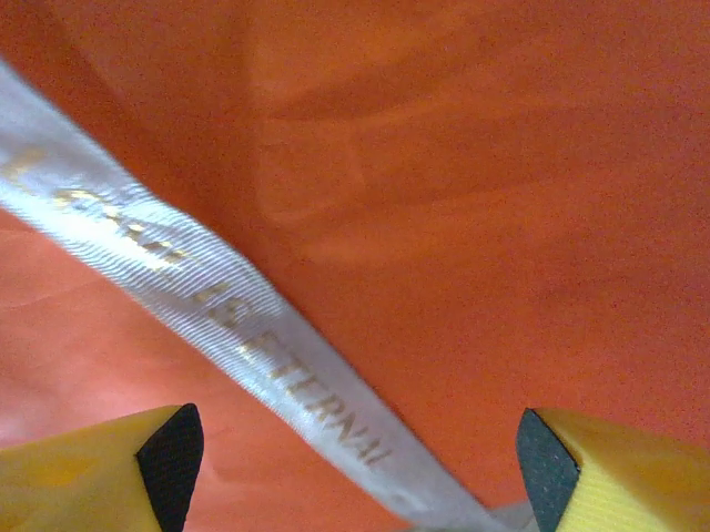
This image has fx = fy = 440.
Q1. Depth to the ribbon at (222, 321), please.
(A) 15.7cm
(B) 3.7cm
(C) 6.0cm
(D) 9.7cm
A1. D

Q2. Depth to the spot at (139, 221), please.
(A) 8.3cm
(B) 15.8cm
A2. A

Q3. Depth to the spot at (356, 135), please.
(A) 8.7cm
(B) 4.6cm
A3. A

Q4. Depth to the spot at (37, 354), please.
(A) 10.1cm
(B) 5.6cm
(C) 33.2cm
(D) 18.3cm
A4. A

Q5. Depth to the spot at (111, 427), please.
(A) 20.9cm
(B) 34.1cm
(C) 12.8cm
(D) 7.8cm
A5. D

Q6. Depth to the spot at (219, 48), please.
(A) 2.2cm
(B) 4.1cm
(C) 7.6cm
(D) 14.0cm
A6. C

